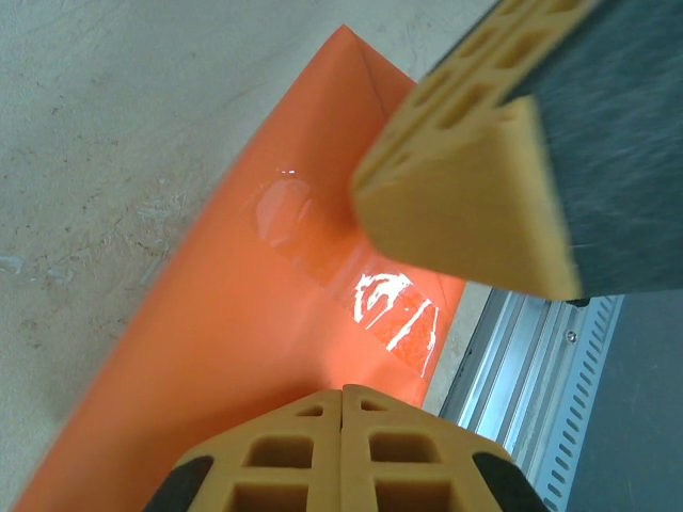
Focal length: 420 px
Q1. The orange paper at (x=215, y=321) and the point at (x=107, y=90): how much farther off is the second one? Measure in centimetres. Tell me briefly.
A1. Something like 14.4 cm.

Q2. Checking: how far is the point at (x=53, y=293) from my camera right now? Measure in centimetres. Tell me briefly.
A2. I'd estimate 19.9 cm.

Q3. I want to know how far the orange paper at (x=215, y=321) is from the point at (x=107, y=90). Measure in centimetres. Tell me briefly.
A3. My estimate is 20.5 cm.

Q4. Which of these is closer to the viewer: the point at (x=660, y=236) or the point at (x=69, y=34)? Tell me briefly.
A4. The point at (x=660, y=236), it seems.

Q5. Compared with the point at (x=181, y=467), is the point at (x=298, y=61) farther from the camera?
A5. Yes.

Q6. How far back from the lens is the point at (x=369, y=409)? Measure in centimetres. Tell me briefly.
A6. 8.2 cm, roughly.

